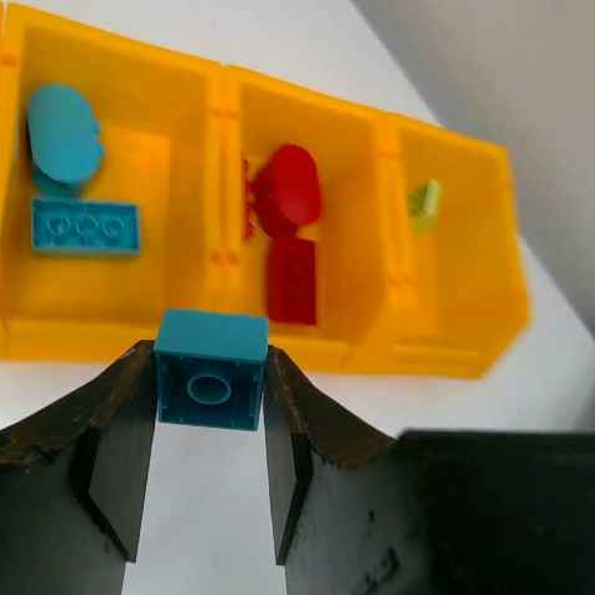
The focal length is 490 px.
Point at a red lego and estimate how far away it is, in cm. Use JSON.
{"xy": [291, 257], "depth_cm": 34.4}
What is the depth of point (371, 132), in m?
0.330
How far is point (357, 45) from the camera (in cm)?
44.6
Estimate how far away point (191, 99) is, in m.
0.302
